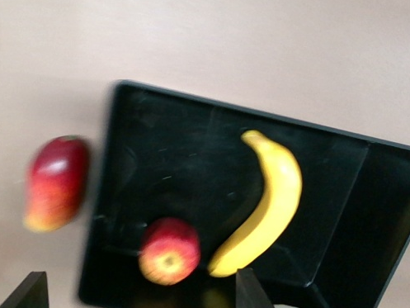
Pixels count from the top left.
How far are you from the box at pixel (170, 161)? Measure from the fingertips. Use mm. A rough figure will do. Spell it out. two hundred forty millimetres
